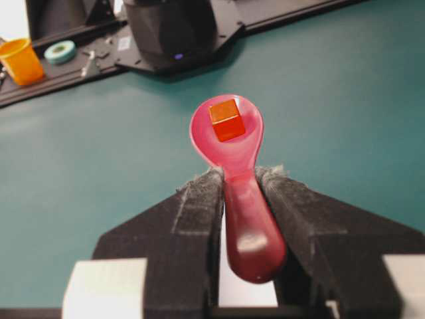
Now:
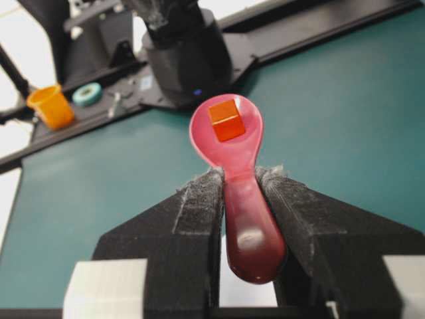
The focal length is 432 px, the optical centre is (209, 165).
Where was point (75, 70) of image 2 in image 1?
[49, 26]
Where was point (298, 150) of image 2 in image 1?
[282, 125]
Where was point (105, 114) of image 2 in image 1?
[78, 73]
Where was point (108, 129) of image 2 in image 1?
[80, 89]
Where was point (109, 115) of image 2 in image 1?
[83, 74]
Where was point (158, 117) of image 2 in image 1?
[135, 81]
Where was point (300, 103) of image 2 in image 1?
[286, 76]
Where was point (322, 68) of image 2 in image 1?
[311, 41]
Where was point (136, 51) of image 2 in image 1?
[116, 9]
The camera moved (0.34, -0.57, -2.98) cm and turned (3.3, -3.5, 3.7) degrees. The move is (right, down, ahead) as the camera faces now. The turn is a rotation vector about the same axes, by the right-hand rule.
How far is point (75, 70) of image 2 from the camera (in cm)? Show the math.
In image 1: (49, 26)
Lens distortion: small
Without the rotation = (49, 26) rotated by (-3.3, 3.5, -3.7) degrees = (73, 65)
Disparity in y = 65 - 70 = -5 px, too small to triangulate
Depth by eye ≈ 133.0 cm
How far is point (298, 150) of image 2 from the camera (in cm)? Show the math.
In image 1: (282, 125)
Lens distortion: small
Without the rotation = (282, 125) rotated by (-3.3, 3.5, -3.7) degrees = (307, 144)
Disparity in x = 307 - 298 = 9 px, too small to triangulate
Depth by eye ≈ 52.0 cm
